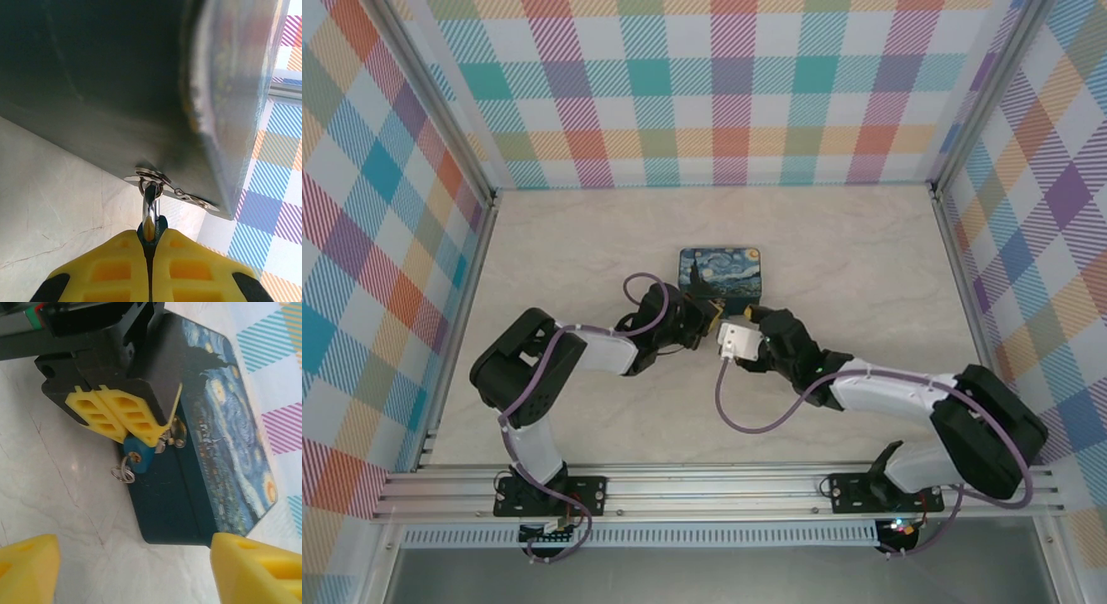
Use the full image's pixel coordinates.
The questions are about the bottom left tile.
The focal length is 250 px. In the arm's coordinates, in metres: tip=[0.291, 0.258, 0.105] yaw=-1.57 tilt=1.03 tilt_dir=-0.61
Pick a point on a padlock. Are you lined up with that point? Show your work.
Padlock: pixel (138, 459)
Going straight down, the gripper lands at: (35, 543)
Gap right in the image ≈ 0.027 m
Gap up in the image ≈ 0.045 m
Image right, in the arm's axes = (cos(yaw), sin(yaw)) = (cos(-1.57), sin(-1.57)) = (0.001, -1.000)
Image up, in the arm's axes = (-sin(yaw), cos(yaw)) = (1.000, 0.001)
Move = gap right * image right + gap up * image up = 0.027 * (0.001, -1.000) + 0.045 * (1.000, 0.001) = (0.045, -0.027) m
New position = tip + move = (0.291, 0.258) + (0.045, -0.027) = (0.336, 0.231) m
Length of the move = sqrt(0.045^2 + (-0.027)^2) = 0.052 m
Lined up (within 0.02 m)? 0.052 >= 0.02, so no
